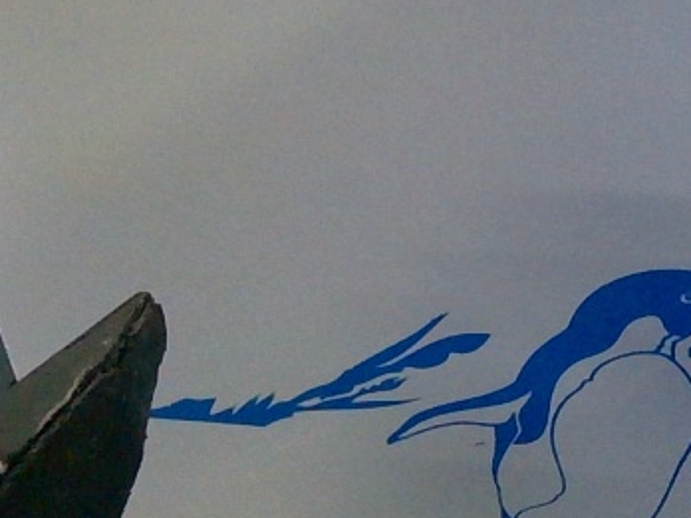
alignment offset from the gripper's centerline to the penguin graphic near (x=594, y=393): 5 centimetres right / 11 centimetres down
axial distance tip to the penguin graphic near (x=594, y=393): 10 centimetres
